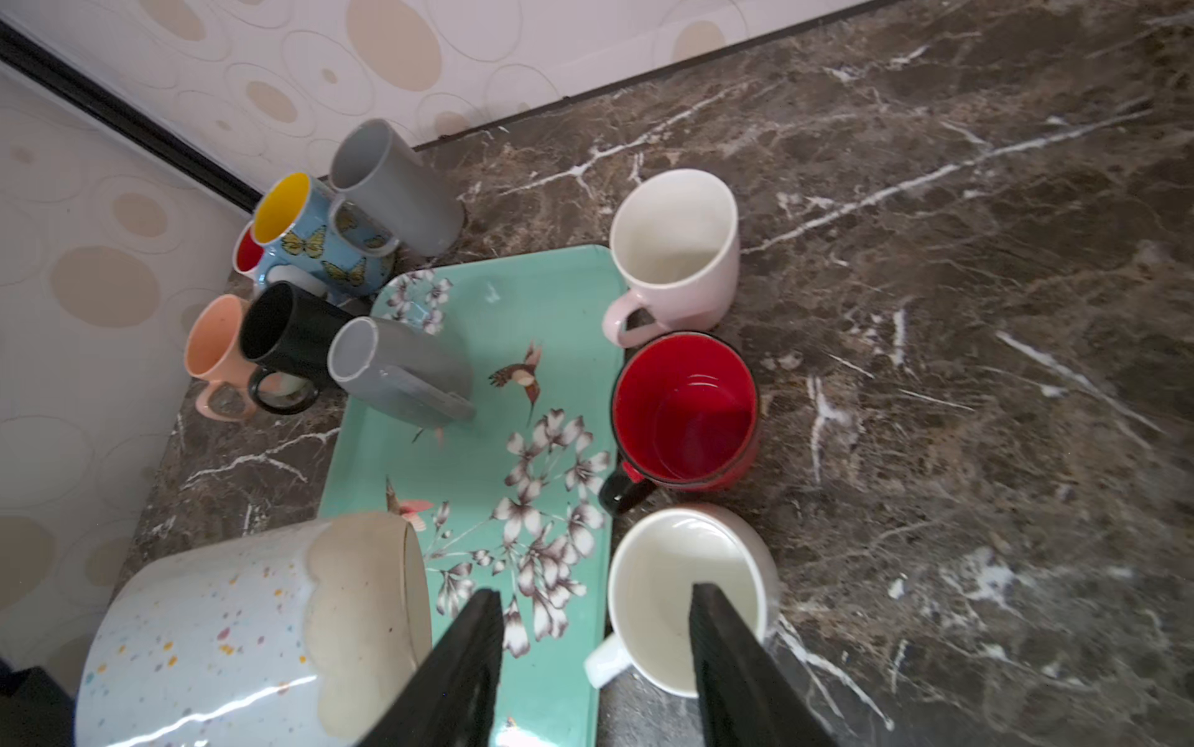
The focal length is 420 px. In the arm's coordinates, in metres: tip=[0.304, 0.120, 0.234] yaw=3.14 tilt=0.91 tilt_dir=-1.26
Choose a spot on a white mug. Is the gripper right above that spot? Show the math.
White mug: pixel (694, 543)
Going straight down, the gripper lands at: (716, 571)
Error right in the image ≈ -0.001 m
Error up in the image ≈ 0.015 m
Image right, in the arm's axes = (cos(yaw), sin(yaw)) = (cos(3.14), sin(3.14)) = (-1.000, 0.002)
Image up, in the arm's axes = (-sin(yaw), cos(yaw)) = (-0.002, -1.000)
Move = error right × image right + error up × image up = -0.001 × (-1.000, 0.002) + 0.015 × (-0.002, -1.000) = (0.001, -0.015) m
Target = tip + move = (0.304, 0.120) + (0.001, -0.015) = (0.305, 0.105) m
Length of the move = √(0.001² + (-0.015)²) = 0.015 m
Lined up (within 0.02 m)? 0.015 < 0.02, so yes
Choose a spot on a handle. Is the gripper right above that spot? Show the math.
Handle: pixel (627, 304)
Going straight down, the gripper lands at: (716, 571)
Error right in the image ≈ -0.031 m
Error up in the image ≈ 0.152 m
Image right, in the arm's axes = (cos(yaw), sin(yaw)) = (cos(3.14), sin(3.14)) = (-1.000, 0.002)
Image up, in the arm's axes = (-sin(yaw), cos(yaw)) = (-0.002, -1.000)
Move = error right × image right + error up × image up = -0.031 × (-1.000, 0.002) + 0.152 × (-0.002, -1.000) = (0.031, -0.152) m
Target = tip + move = (0.304, 0.120) + (0.031, -0.152) = (0.335, -0.032) m
Length of the move = √(0.031² + (-0.152)²) = 0.155 m
Lined up (within 0.02 m)? 0.155 ≥ 0.02, so no
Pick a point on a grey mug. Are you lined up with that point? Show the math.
Grey mug: pixel (379, 177)
Going straight down, the gripper lands at: (716, 571)
Error right in the image ≈ -0.264 m
Error up in the image ≈ 0.315 m
Image right, in the arm's axes = (cos(yaw), sin(yaw)) = (cos(3.14), sin(3.14)) = (-1.000, 0.002)
Image up, in the arm's axes = (-sin(yaw), cos(yaw)) = (-0.002, -1.000)
Move = error right × image right + error up × image up = -0.264 × (-1.000, 0.002) + 0.315 × (-0.002, -1.000) = (0.263, -0.316) m
Target = tip + move = (0.304, 0.120) + (0.263, -0.316) = (0.567, -0.196) m
Length of the move = √(0.263² + (-0.316)²) = 0.411 m
Lined up (within 0.02 m)? 0.411 ≥ 0.02, so no
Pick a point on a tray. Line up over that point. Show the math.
Tray: pixel (516, 312)
Going straight down, the gripper lands at: (716, 571)
Error right in the image ≈ -0.171 m
Error up in the image ≈ 0.217 m
Image right, in the arm's axes = (cos(yaw), sin(yaw)) = (cos(3.14), sin(3.14)) = (-1.000, 0.002)
Image up, in the arm's axes = (-sin(yaw), cos(yaw)) = (-0.002, -1.000)
Move = error right × image right + error up × image up = -0.171 × (-1.000, 0.002) + 0.217 × (-0.002, -1.000) = (0.171, -0.217) m
Target = tip + move = (0.304, 0.120) + (0.171, -0.217) = (0.475, -0.097) m
Length of the move = √(0.171² + (-0.217)²) = 0.276 m
Already lined up (within 0.02 m)? 0.276 ≥ 0.02, so no
